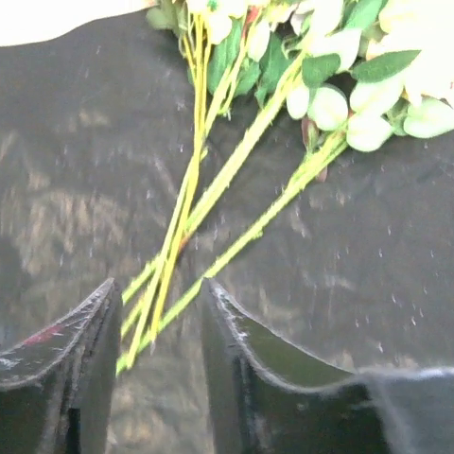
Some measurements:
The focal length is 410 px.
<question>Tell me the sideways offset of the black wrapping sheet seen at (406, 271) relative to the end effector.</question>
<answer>right 19.8 cm</answer>
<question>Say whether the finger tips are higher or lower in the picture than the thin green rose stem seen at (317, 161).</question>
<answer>lower</answer>
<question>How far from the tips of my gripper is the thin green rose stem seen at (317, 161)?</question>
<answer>25.9 cm</answer>
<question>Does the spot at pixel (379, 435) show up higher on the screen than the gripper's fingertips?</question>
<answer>no</answer>
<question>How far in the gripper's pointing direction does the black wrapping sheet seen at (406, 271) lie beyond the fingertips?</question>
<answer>10.9 cm</answer>
